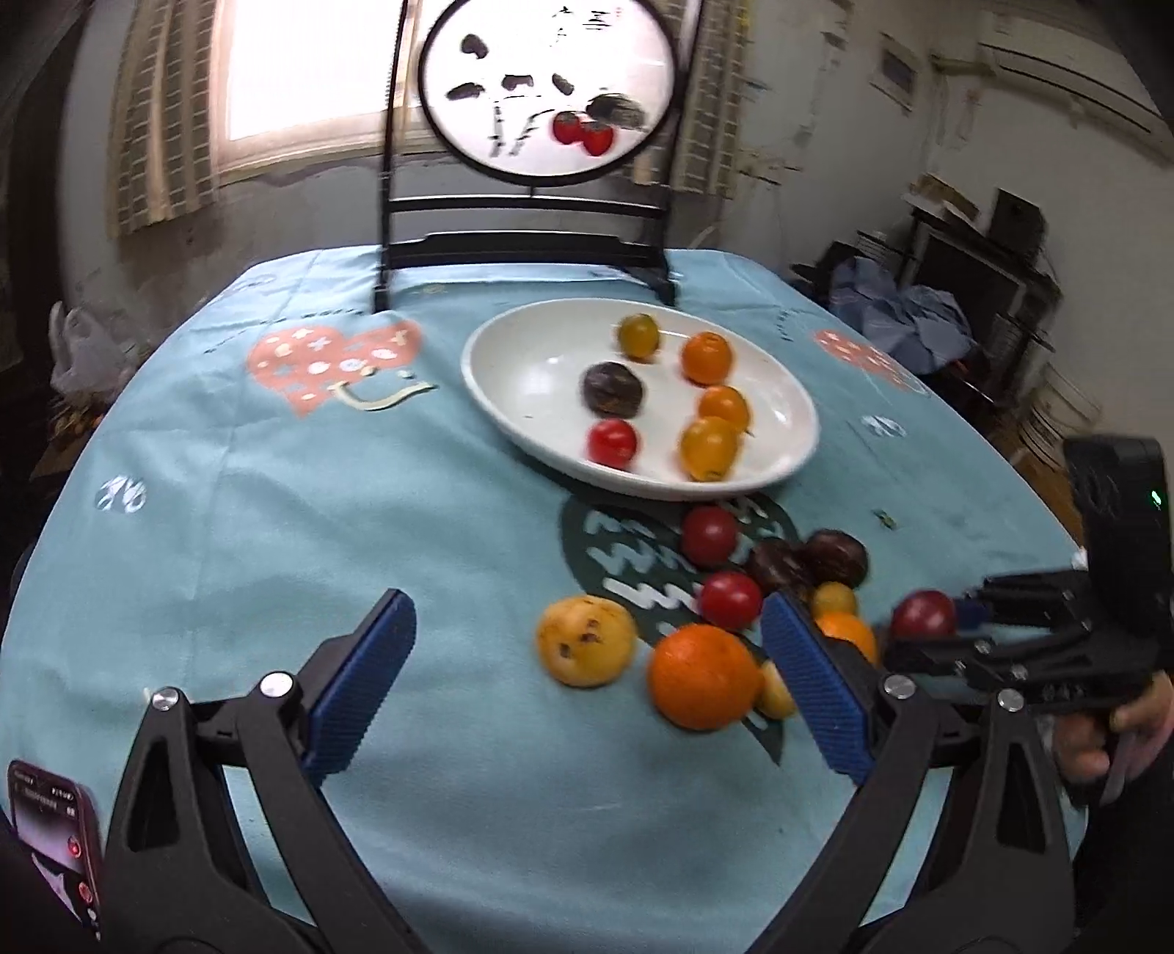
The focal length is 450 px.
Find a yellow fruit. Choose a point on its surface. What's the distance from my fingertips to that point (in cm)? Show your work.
Where the fingertips would meet: pixel (586, 582), depth ≈ 13.1 cm
Yellow fruit: pixel (585, 637), depth ≈ 15.5 cm
Ahead = object depth - fingertip depth = 15.5 - 13.1 = 2.4 cm
Right of the fingertips ≈ -0.1 cm
Down from the fingertips ≈ 2.7 cm
Straight-line distance = sqrt(ahead^2 + right^2 + down^2) = sqrt(2.4^2 + (-0.1)^2 + 2.7^2) = 3.6 cm
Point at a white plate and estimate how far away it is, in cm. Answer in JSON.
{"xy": [523, 362], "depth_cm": 33.9}
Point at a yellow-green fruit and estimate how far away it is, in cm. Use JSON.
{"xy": [833, 597], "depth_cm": 19.2}
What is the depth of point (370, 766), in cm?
12.5
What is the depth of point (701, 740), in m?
0.153
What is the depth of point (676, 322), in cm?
40.4
